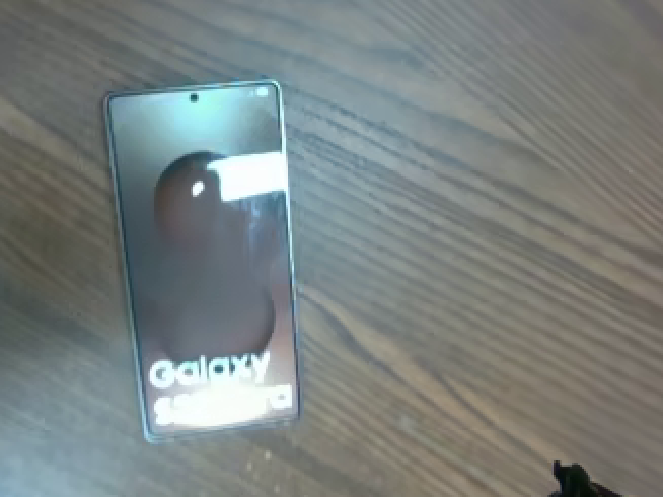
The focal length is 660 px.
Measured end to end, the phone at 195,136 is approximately sixteen centimetres.
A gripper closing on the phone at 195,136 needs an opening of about eight centimetres.
